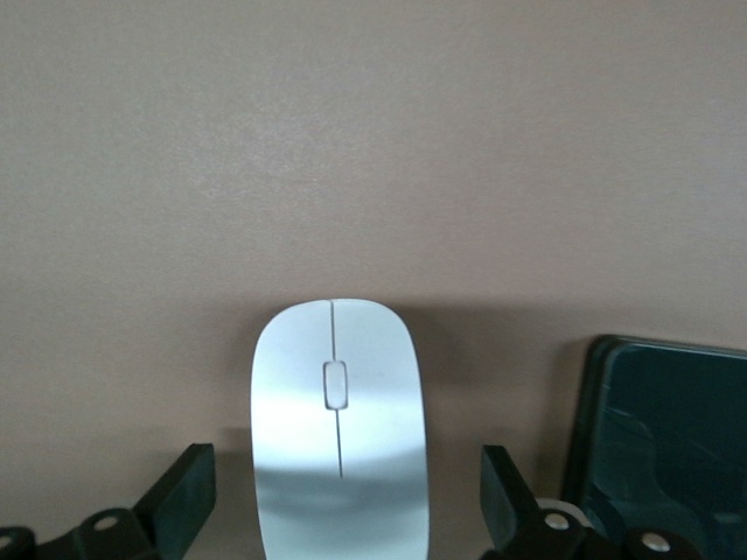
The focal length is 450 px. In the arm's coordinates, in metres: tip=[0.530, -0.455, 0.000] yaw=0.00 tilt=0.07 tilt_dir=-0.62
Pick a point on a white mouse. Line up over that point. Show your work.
White mouse: pixel (336, 433)
Going straight down, the gripper lands at: (348, 456)
Offset right in the image ≈ -0.004 m
Offset up in the image ≈ 0.015 m
Image right, in the arm's axes = (cos(yaw), sin(yaw)) = (cos(0.00), sin(0.00)) = (1.000, 0.000)
Image up, in the arm's axes = (-sin(yaw), cos(yaw)) = (0.000, 1.000)
Move = offset right × image right + offset up × image up = -0.004 × (1.000, 0.000) + 0.015 × (0.000, 1.000) = (-0.004, 0.015) m
Goal = tip + move = (0.530, -0.455) + (-0.004, 0.015) = (0.526, -0.440) m
Distance to move = √((-0.004)² + 0.015²) = 0.016 m
Lined up before moving (within 0.02 m)? 0.016 < 0.02, so yes
